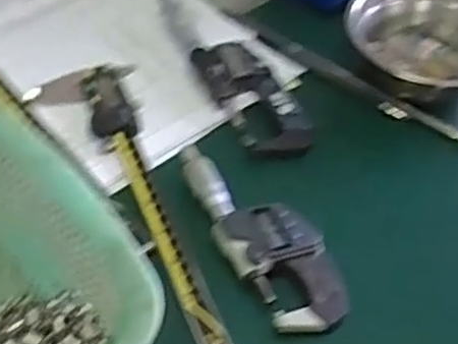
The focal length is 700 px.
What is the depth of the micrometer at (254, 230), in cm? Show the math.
Edge pixels: (194, 146), (328, 332)
Physical size ≈ 14.9 cm
Size in pixels = √((328 - 194)² + (332 - 146)²) = 229 px
Depth = focal length · physical size / size in pixels = 700 · 14.9 / 229 = 45.5 cm
